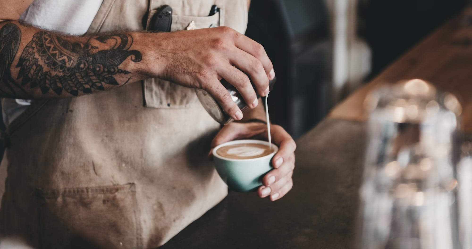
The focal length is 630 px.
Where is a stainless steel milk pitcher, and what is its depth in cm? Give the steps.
Position in the image: (216, 106)
Edge pixels: (204, 107), (273, 86)
Size in pixels = sqrt((273 - 204)^2 + (107 - 86)^2) = 72 px
Physical size ≈ 10.4 cm
Distance from the camera = focal length * physical size / size in pixels = 630 * 10.4 / 72 = 91.0 cm
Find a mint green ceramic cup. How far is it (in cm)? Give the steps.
Position in the image: (243, 168)
Edge pixels: (217, 171), (271, 164)
Size in pixels = sqrt((271 - 217)^2 + (171 - 164)^2) = 54 px
Physical size ≈ 8.0 cm
Distance from the camera = focal length * physical size / size in pixels = 630 * 8.0 / 54 = 93.3 cm
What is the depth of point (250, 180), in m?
0.93
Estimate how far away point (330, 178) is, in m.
1.18
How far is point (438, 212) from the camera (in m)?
1.08
